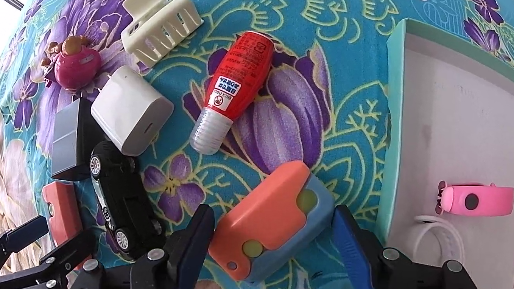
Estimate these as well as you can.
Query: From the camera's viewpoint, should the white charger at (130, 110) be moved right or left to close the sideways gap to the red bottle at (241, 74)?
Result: right
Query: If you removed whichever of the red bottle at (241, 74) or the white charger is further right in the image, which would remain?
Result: the white charger
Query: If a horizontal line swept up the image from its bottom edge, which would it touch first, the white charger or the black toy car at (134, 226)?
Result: the black toy car
